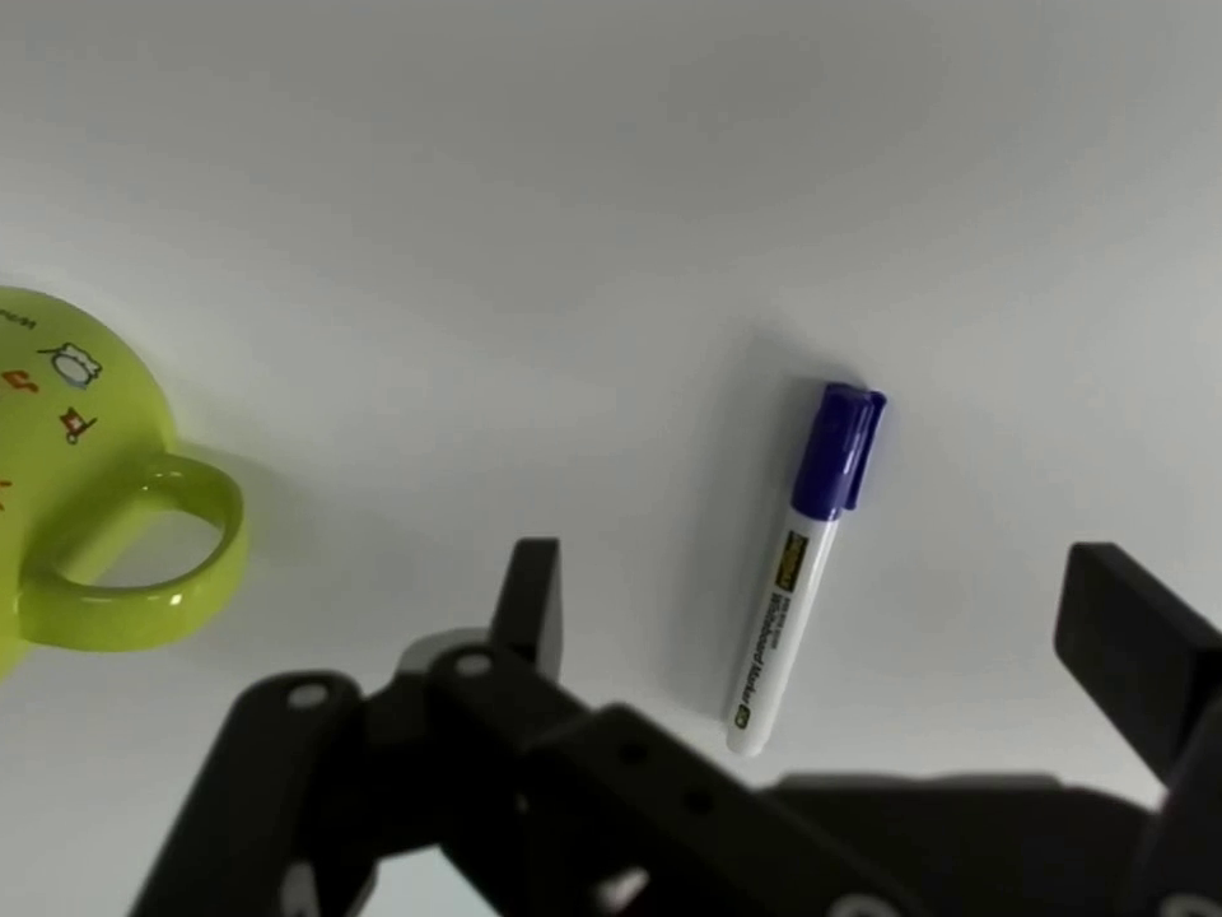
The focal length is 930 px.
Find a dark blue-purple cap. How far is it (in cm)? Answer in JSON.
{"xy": [854, 405], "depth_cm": 25.7}
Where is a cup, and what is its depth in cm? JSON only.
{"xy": [5, 466], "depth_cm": 20.6}
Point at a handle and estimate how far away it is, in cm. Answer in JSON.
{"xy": [96, 619], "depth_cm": 20.8}
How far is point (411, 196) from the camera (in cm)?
24.4
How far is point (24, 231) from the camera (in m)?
0.250
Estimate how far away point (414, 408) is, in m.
0.271
